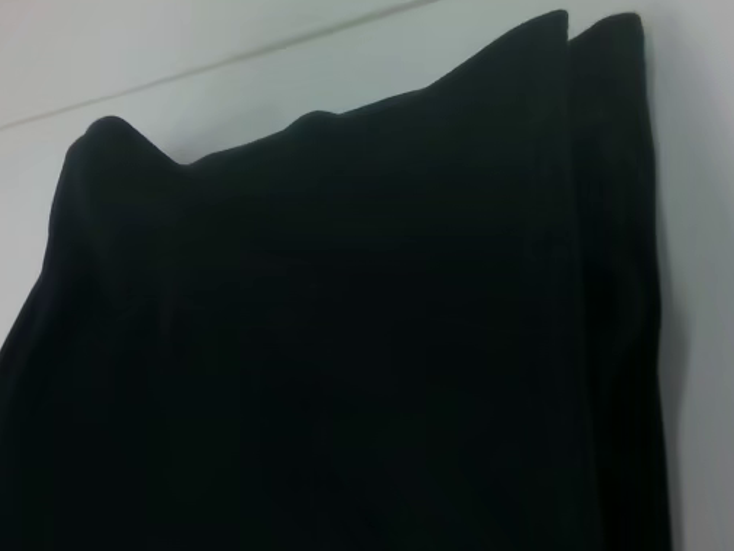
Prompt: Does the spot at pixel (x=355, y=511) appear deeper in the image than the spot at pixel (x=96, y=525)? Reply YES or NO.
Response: NO

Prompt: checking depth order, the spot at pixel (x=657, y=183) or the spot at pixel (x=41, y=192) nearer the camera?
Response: In this photo, of the spot at pixel (x=657, y=183) and the spot at pixel (x=41, y=192), the one closer to the camera is the spot at pixel (x=657, y=183).

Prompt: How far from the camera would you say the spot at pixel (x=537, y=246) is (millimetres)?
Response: Along the camera's viewing axis, the spot at pixel (x=537, y=246) is 263 mm out.

